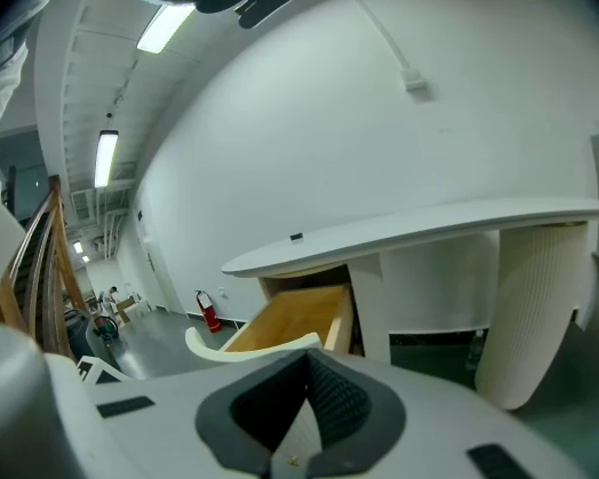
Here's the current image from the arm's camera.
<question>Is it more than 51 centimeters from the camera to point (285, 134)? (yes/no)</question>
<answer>Yes.</answer>
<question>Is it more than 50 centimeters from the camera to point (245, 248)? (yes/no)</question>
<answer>Yes.</answer>
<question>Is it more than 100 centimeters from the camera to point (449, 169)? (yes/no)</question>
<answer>No.</answer>
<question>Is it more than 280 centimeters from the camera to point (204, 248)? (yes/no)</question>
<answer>No.</answer>
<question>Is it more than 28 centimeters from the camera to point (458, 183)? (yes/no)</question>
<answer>Yes.</answer>
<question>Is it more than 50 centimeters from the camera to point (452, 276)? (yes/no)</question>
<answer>Yes.</answer>
